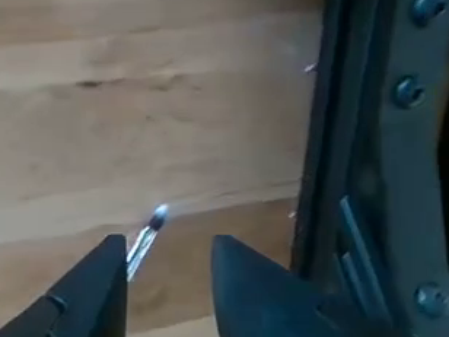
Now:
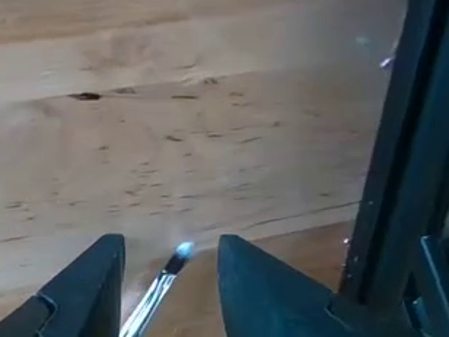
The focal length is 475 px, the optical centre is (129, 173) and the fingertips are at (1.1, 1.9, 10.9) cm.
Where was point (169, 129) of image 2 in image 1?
[150, 112]
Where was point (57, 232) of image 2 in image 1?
[66, 192]
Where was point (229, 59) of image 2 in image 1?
[192, 61]
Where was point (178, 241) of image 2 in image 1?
[158, 204]
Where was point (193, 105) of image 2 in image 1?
[166, 95]
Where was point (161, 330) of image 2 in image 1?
[144, 287]
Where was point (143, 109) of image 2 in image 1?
[130, 97]
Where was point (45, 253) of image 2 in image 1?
[57, 209]
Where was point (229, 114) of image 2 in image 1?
[193, 103]
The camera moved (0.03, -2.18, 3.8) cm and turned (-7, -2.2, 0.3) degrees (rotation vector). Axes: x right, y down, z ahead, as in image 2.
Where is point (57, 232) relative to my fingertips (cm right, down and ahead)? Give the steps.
Same point in image 1: (66, 192)
Lens distortion: small
With the camera's turn undone = (66, 192) rotated by (7, 2.2, -0.3) degrees = (84, 134)
Shift in y = 134 - 232 = -98 px
Pixels from centre = 134 - 173 = -39 px
Depth = (focal length * move down - pixels from centre * move ahead) / shift = (475 * (-2.18) - (-39) * 3.8) / (-98) = (-1035.5 - (-148.2)) / (-98) = -887.3 / (-98) = 9.1 cm
Right of the camera = (x - centre x) * depth / focal length = (57 - 129) * 9.1 / 475 = -1.4 cm
Down from the camera = (y - centre y) * depth / focal length = (232 - 173) * 9.1 / 475 = 1.1 cm
From the fingertips = (right, down, depth) - fingertips = (-1.4, 1.1, 9.1) - (1.1, 1.9, 10.9) = (-2.5, -0.8, -1.8) cm
Between the fingers? maybe
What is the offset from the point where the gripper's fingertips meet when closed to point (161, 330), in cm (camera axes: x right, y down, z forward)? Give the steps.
Same point in image 1: (144, 287)
Lens distortion: small
With the camera's turn undone = (144, 287) rotated by (7, 2.2, -0.3) degrees = (162, 227)
Shift in y = 227 - 330 = -103 px
Pixels from centre = 227 - 173 = 54 px
Depth = (focal length * move down - pixels from centre * move ahead) / shift = (475 * (-2.18) - 54 * 3.8) / (-103) = (-1035.5 - 205.2) / (-103) = -1240.7 / (-103) = 12.0 cm
Right of the camera = (x - centre x) * depth / focal length = (161 - 129) * 12.0 / 475 = 0.8 cm
Down from the camera = (y - centre y) * depth / focal length = (330 - 173) * 12.0 / 475 = 4.0 cm
From the fingertips = (right, down, depth) - fingertips = (0.8, 4.0, 12.0) - (1.1, 1.9, 10.9) = (-0.3, 2.1, 1.1) cm
Between the fingers? no
